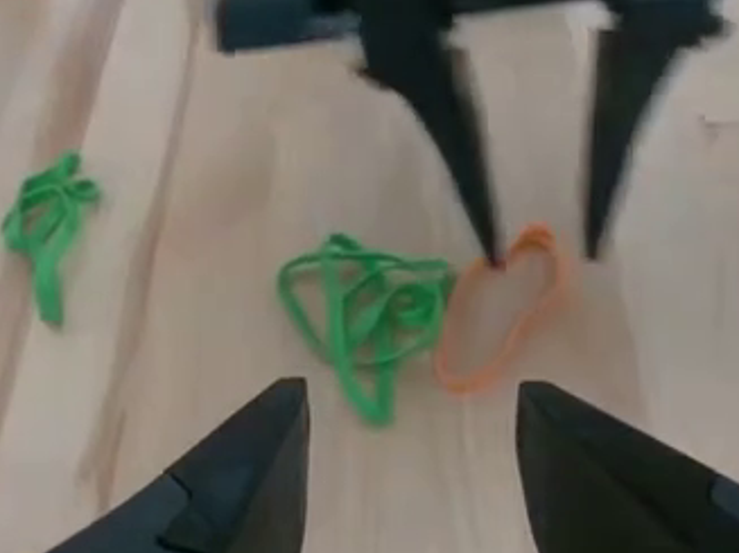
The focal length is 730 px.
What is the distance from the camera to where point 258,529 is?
72mm

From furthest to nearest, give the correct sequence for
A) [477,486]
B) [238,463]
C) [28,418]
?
[28,418]
[477,486]
[238,463]

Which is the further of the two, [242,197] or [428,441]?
[242,197]

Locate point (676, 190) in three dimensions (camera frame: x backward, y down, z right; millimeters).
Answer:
(-305, -35, 126)

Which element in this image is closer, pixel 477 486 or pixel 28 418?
pixel 477 486

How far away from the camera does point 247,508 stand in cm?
6.7

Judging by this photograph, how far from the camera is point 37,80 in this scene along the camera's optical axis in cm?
37.1

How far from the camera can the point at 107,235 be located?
312mm

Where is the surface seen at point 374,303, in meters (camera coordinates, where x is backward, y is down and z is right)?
(-0.280, 0.010, 0.001)

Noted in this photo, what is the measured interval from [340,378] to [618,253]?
0.120 metres

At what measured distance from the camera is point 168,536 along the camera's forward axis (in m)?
0.061

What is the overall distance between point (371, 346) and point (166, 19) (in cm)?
22.9

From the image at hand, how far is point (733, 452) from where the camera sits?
0.245m

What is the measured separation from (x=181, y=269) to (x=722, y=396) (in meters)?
0.209

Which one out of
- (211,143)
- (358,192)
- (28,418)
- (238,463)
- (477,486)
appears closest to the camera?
(238,463)

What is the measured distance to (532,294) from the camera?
28.3 centimetres

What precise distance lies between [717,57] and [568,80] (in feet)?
0.230

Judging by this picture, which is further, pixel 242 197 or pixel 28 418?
pixel 242 197

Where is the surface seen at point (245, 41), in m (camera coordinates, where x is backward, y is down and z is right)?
(-0.215, -0.069, -0.037)

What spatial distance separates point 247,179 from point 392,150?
0.215ft

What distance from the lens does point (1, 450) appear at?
0.862ft

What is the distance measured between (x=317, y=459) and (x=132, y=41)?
0.250m

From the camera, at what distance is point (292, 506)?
0.305 feet
